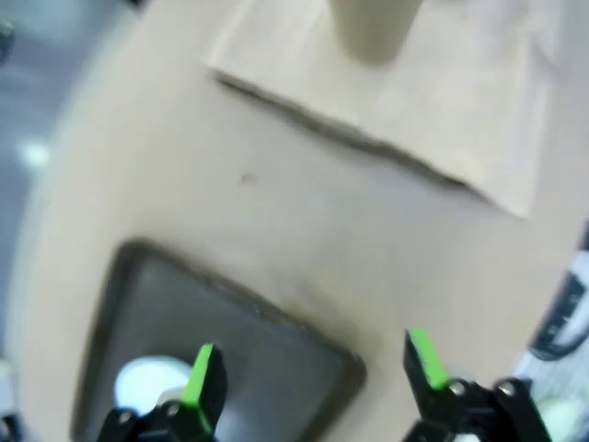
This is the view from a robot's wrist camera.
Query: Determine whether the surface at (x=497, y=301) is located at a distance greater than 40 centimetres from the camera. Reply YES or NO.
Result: NO
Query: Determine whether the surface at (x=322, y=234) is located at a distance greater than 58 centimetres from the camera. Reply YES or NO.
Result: NO
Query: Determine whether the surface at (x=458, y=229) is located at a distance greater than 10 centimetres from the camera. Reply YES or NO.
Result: YES
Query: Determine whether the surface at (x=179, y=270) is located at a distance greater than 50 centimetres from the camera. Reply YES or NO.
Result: NO
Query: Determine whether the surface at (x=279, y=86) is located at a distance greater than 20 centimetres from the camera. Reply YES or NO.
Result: YES
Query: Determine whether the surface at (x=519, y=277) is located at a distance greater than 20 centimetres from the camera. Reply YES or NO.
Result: YES
